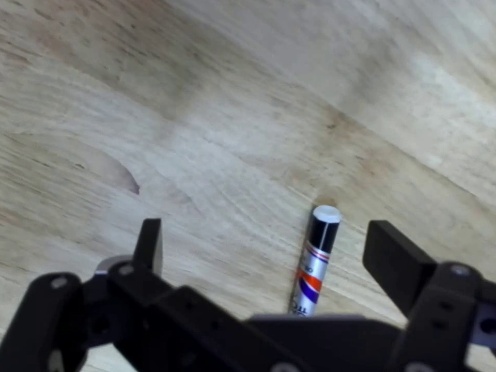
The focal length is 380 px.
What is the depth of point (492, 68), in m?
0.20
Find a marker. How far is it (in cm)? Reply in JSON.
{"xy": [327, 216], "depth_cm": 22.5}
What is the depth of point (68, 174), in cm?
22.3
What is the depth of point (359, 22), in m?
0.19
